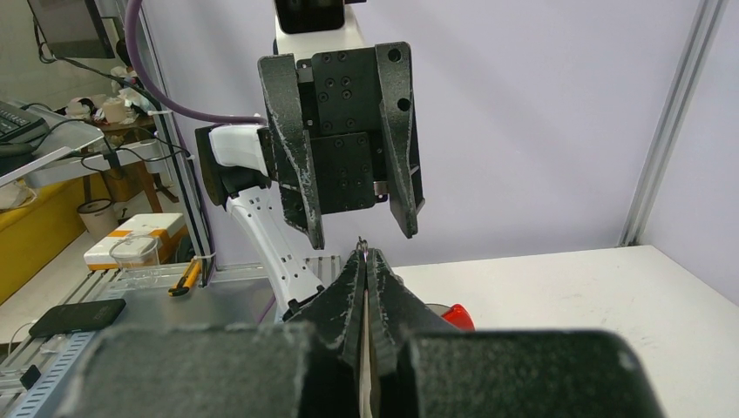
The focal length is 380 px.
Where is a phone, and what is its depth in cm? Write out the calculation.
Position in the image: (83, 317)
Edge pixels: (35, 323), (120, 312)
Apparent size = √((120 - 35)² + (323 - 312)²) = 86 px
Actual size ≈ 16.2 cm
Depth = focal length × actual size / apparent size = 380 × 16.2 / 86 = 71.6 cm
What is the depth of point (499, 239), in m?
0.907
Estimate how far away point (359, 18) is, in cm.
66.2
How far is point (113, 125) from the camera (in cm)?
229.6
